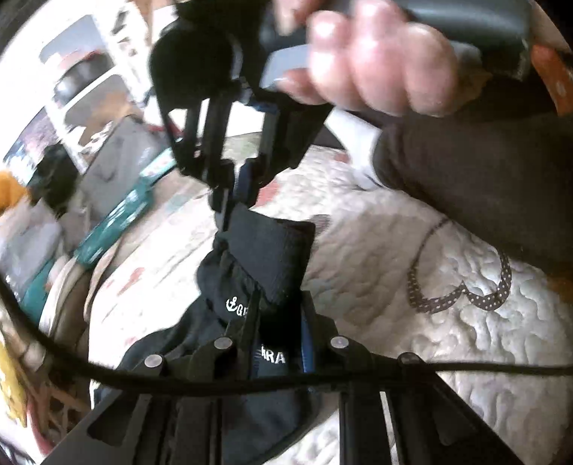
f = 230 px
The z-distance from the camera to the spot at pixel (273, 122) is 14.0 cm.
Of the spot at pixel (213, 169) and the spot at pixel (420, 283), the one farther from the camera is the spot at pixel (420, 283).
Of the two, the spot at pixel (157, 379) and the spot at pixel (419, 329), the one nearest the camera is the spot at pixel (157, 379).
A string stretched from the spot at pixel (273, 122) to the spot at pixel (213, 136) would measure 4.1 cm.
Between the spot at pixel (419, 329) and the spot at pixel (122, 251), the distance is 68.6 cm.
